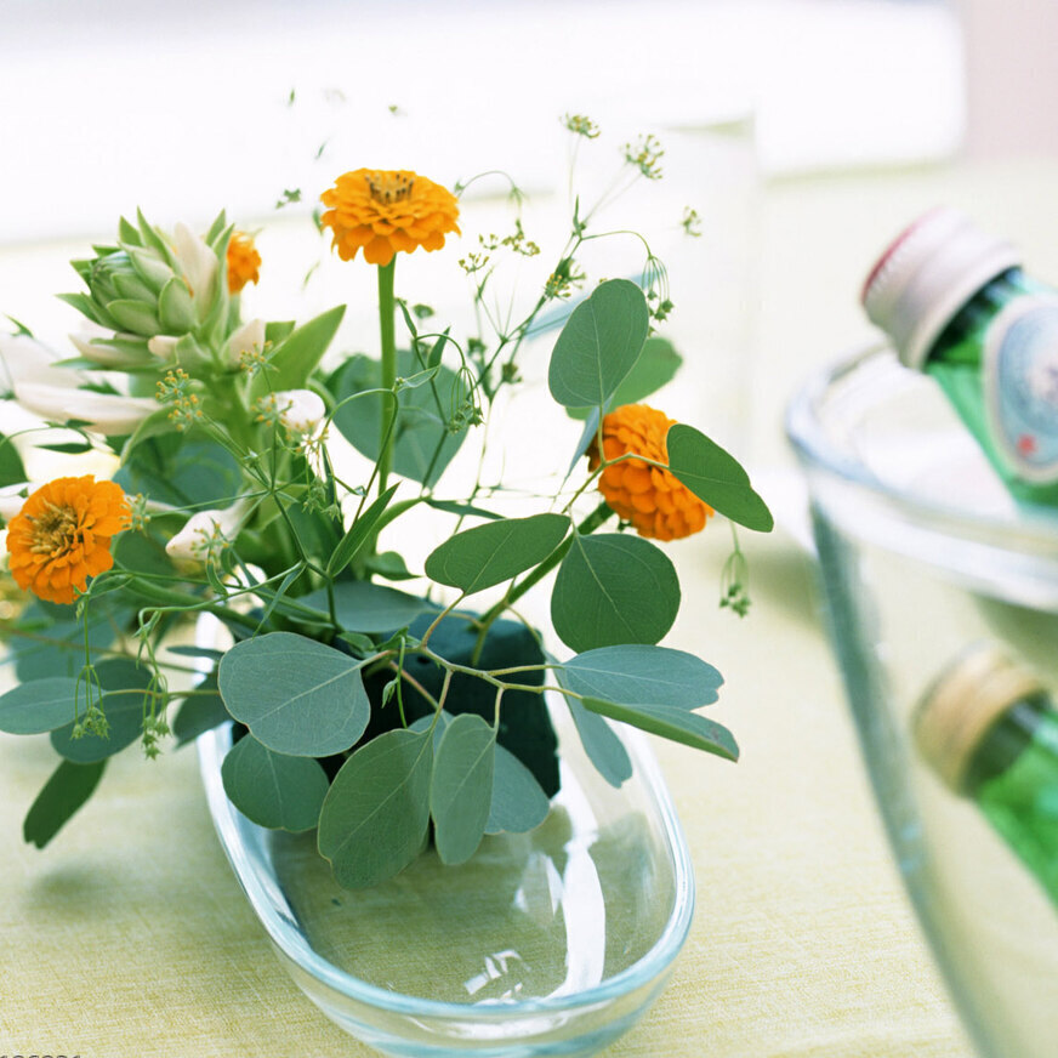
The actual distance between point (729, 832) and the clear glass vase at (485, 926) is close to 120 millimetres.
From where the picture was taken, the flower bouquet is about 591 millimetres away.
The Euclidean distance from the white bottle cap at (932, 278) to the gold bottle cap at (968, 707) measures 126 millimetres.
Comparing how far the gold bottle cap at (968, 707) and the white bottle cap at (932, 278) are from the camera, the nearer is the gold bottle cap.
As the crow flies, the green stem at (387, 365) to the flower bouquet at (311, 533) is 53 millimetres.
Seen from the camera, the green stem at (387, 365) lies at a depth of 585 millimetres.
